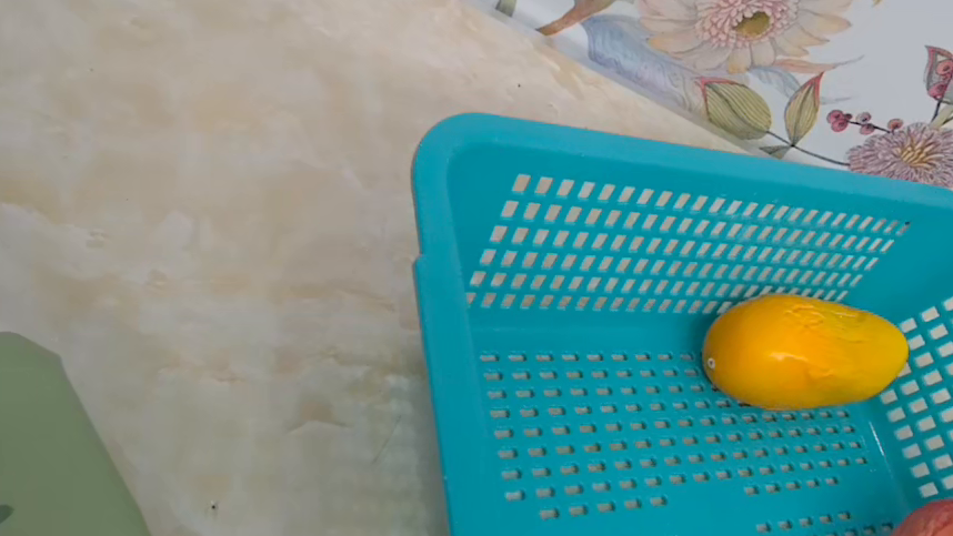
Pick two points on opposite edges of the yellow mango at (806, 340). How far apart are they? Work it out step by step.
Real span ≈ 5.3 cm
Edge pixels: (800, 408), (811, 299)
Span in the image = √((811 − 800)² + (408 − 299)²) = 110 px
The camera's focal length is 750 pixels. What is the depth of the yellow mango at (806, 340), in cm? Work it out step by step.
Distance from the camera = focal length × real span ÷ span in the image = 750 × 5.3 ÷ 110 = 36.1 cm
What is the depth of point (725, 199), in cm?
34.8
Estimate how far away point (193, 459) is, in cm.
28.3
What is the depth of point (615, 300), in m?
0.380
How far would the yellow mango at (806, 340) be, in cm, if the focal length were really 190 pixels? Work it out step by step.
Distance from the camera = focal length × real span ÷ span in the image = 190 × 5.3 ÷ 110 = 9.2 cm
